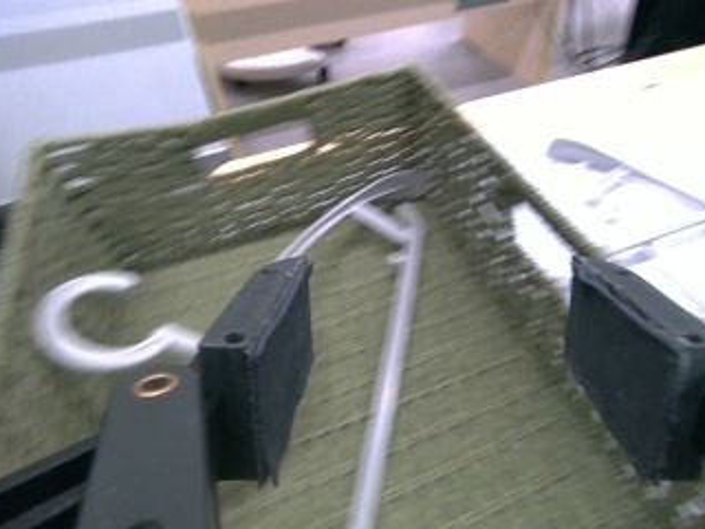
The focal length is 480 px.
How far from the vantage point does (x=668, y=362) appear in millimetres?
67

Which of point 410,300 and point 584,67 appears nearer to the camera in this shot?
point 410,300

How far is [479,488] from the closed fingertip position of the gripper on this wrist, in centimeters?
18.3

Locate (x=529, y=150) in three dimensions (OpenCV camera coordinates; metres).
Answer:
(0.177, -0.113, 0.463)

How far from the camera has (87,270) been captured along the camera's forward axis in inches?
12.46

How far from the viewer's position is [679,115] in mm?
487

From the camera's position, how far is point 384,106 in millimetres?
362

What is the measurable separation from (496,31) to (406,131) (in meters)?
1.835

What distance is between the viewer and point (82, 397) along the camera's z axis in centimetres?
26.0

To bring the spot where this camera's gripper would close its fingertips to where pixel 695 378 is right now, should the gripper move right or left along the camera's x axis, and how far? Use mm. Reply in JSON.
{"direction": "right", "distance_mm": 31}

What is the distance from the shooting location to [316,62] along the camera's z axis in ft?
6.104

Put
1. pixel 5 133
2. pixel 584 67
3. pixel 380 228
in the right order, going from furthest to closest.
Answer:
pixel 584 67 > pixel 5 133 > pixel 380 228

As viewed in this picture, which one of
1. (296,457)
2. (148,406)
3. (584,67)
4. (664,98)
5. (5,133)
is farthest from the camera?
(584,67)

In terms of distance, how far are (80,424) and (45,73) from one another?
1259 millimetres

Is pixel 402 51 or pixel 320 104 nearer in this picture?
pixel 320 104

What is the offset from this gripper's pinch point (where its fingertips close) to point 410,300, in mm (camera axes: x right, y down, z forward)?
(23, 18, 221)

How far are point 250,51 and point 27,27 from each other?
0.514 m

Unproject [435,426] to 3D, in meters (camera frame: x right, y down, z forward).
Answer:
(0.048, 0.094, 0.274)

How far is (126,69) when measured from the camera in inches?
49.99

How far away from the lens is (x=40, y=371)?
0.226 metres

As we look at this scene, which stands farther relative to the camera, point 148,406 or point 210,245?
point 210,245

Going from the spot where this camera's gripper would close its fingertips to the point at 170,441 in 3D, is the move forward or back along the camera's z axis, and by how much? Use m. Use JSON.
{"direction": "back", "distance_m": 0.052}

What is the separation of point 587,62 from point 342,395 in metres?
1.984

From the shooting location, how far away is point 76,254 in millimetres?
307

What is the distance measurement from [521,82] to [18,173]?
1684 millimetres

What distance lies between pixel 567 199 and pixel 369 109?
193 mm

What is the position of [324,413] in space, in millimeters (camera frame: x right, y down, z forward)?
(-16, 88, 286)
